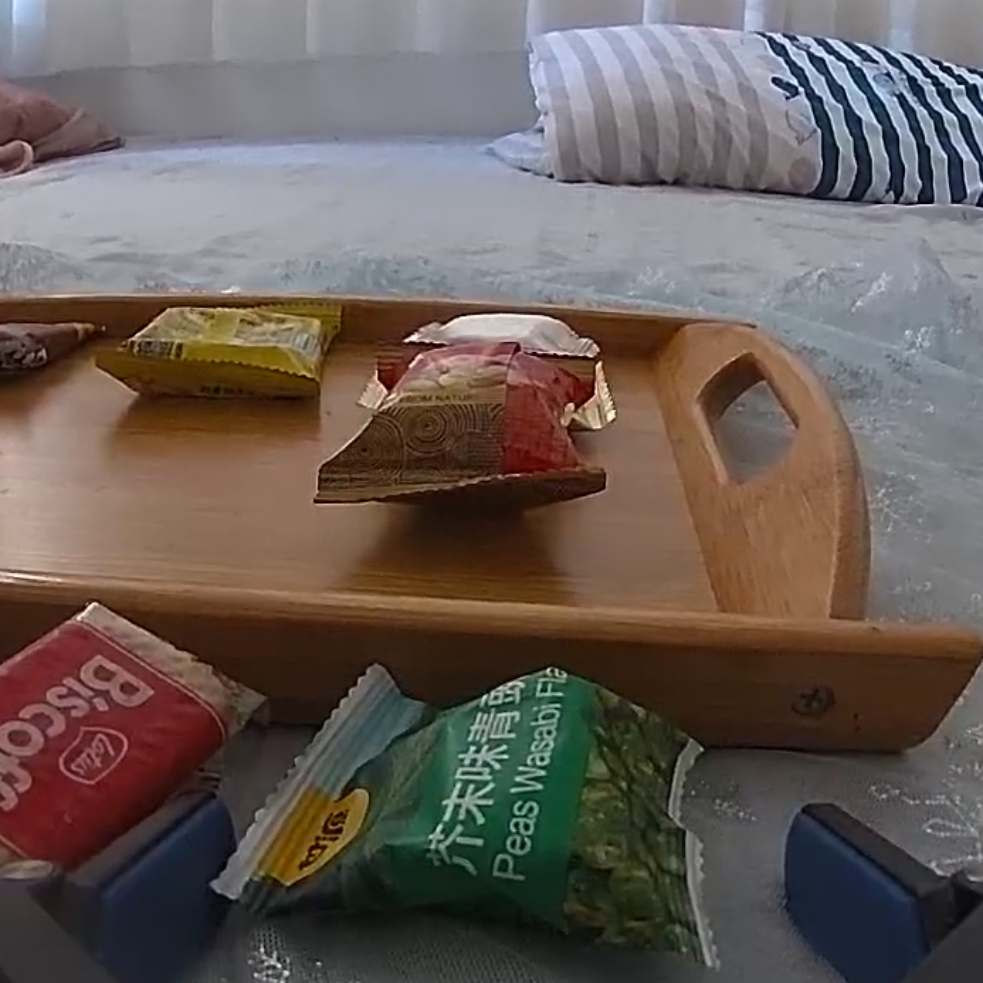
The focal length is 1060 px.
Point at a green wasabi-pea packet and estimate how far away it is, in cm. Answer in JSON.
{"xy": [528, 804], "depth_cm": 13.7}
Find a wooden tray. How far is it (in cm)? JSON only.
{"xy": [151, 542], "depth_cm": 24.6}
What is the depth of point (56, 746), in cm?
14.3
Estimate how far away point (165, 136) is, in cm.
163.5
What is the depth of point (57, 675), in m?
0.154
